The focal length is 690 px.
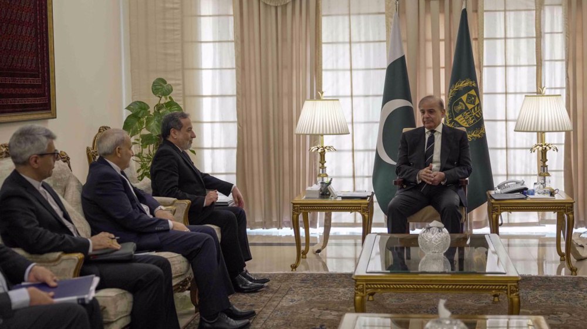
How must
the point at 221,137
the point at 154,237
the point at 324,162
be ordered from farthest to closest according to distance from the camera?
the point at 221,137 → the point at 324,162 → the point at 154,237

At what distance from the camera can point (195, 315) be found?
15.5 ft

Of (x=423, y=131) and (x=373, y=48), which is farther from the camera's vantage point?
(x=373, y=48)

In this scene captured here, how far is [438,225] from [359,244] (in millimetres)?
2707

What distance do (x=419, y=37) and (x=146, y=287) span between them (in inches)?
177

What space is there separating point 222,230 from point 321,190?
1.16 meters

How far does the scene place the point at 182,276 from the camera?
4.24m

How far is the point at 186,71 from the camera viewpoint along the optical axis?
743cm

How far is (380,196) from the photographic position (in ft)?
22.5

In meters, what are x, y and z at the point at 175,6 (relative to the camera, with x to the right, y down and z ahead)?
(-1.25, -1.68, 7.30)

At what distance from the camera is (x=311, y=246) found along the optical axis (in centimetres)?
686

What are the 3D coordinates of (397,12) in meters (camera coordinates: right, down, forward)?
(1.05, -1.54, 6.95)

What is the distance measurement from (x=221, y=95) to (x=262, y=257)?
1.97 m

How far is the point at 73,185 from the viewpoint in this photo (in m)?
4.52

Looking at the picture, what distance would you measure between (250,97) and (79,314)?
4510 millimetres

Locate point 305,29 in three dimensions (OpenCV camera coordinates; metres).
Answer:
(0.13, -1.41, 7.20)

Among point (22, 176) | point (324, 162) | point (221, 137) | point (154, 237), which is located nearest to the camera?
point (22, 176)

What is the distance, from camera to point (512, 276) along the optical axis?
149 inches

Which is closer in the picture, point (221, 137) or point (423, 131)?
point (423, 131)

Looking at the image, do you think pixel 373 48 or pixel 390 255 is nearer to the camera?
pixel 390 255

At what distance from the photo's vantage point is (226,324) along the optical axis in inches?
168

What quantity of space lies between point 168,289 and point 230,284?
75 centimetres

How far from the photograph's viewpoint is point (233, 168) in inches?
297
